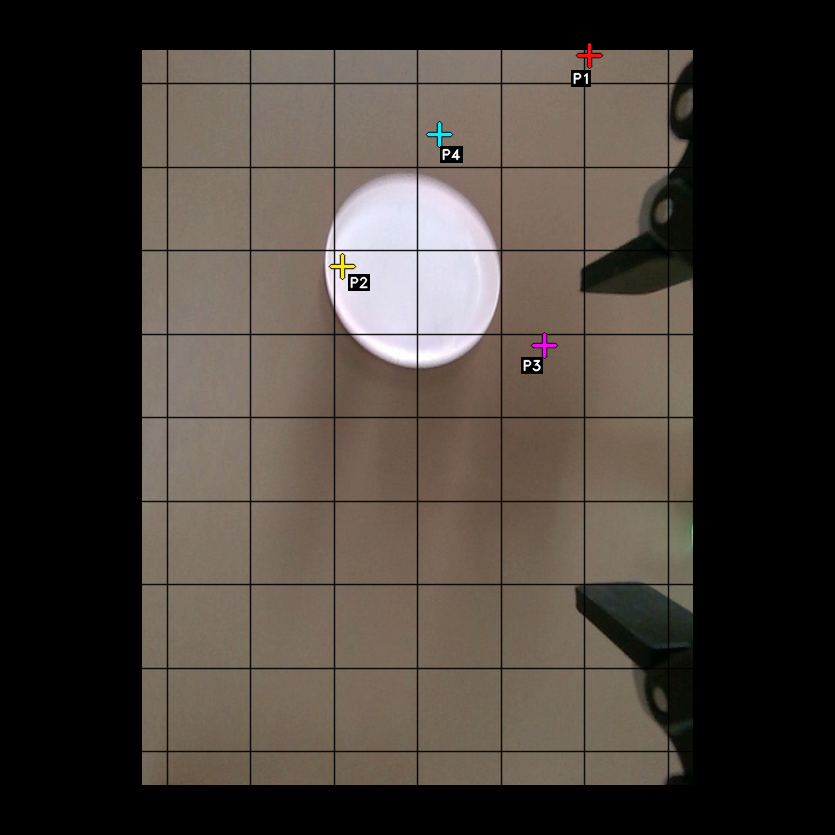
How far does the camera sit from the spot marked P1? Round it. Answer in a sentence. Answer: The depth of the spot marked P1 is 0.58 m.
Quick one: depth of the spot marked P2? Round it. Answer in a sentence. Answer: The distance between the camera and the spot marked P2 comes out to 0.47 m.
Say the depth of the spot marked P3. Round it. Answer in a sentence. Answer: The spot marked P3 sits 0.56 m from the camera.
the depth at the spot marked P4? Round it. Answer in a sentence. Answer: From the viewpoint of this photo, the spot marked P4 is 0.51 m away.
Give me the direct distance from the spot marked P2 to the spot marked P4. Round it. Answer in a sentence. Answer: Taking depth into account, the spot marked P2 and the spot marked P4 are 0.18 m apart.
